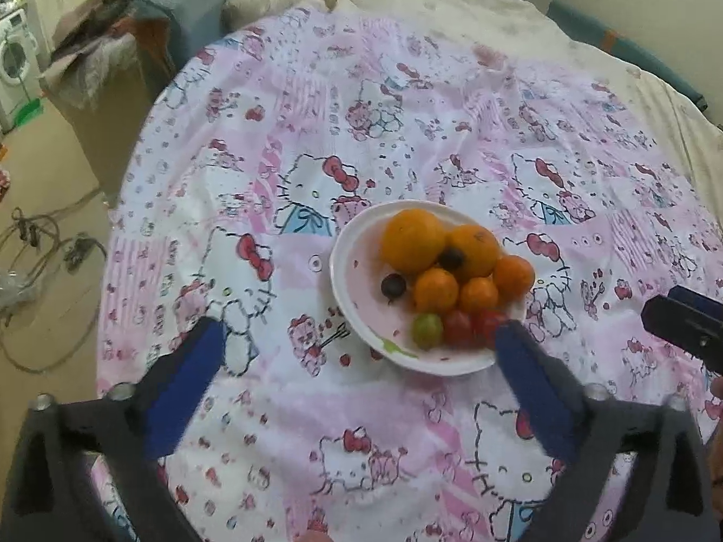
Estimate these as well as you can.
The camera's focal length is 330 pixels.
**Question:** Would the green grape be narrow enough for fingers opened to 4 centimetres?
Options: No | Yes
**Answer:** Yes

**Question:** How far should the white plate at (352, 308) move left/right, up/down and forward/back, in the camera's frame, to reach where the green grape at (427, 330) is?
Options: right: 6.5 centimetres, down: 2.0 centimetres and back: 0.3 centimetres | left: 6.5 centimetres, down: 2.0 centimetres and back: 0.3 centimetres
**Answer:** right: 6.5 centimetres, down: 2.0 centimetres and back: 0.3 centimetres

